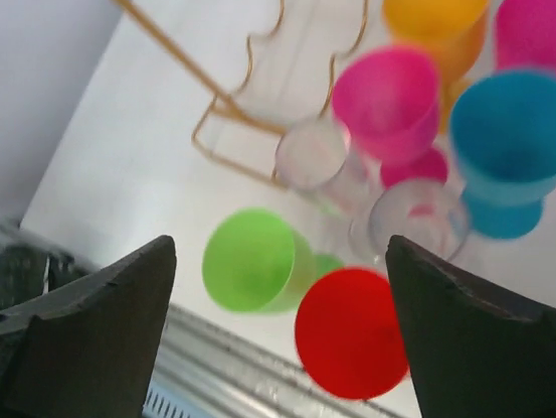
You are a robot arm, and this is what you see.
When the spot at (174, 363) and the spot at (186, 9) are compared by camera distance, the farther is the spot at (186, 9).
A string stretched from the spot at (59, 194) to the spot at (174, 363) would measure 404 mm.
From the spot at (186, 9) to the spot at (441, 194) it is 668 mm.
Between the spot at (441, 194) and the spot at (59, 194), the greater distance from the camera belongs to the spot at (59, 194).
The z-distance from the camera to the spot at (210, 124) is 600 mm.
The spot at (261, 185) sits 524 mm from the camera.
